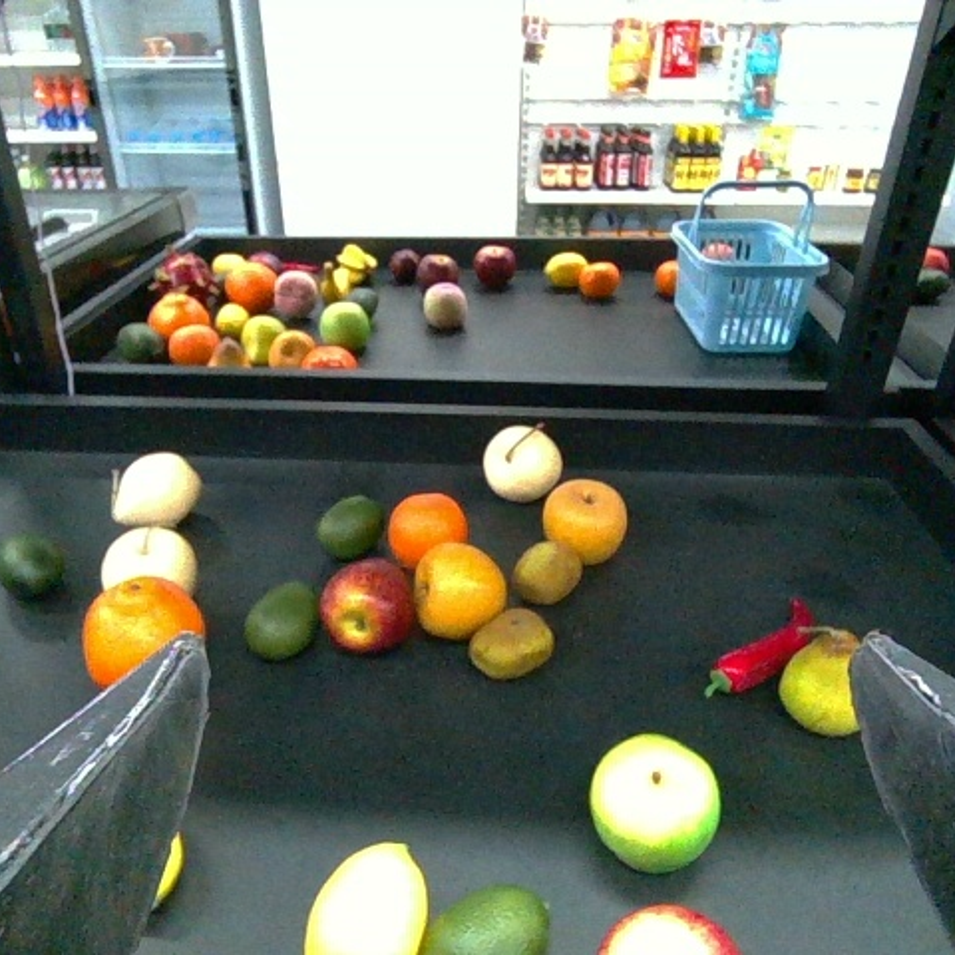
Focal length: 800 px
Where is the lemon at (x=369, y=898) vertically relative to where my hand is pointing, in the wrist camera image, in centimeters? A rough figure will do. down: 36 cm
What direction, left or right, puts the gripper in line with the lemon at (x=369, y=898)? left
How far to go forward till I'm level with the lemon at (x=369, y=898), in centimeters? A rough figure will do. approx. 19 cm
Looking at the gripper, is the green-white apple at (x=655, y=800) off to its left or its right? right
Tell me whether the jaws would still fall short of the green avocado-like fruit at (x=496, y=924) once pushed 40 cm along their axis. no
The green-white apple at (x=655, y=800): how far in front of the fingers, along the direction the hand points, in centimeters? A rough figure will do. approx. 26 cm
Which vertical way does the arm shift, in its camera's picture, to aim straight at the green avocado-like fruit at (x=496, y=924)? down
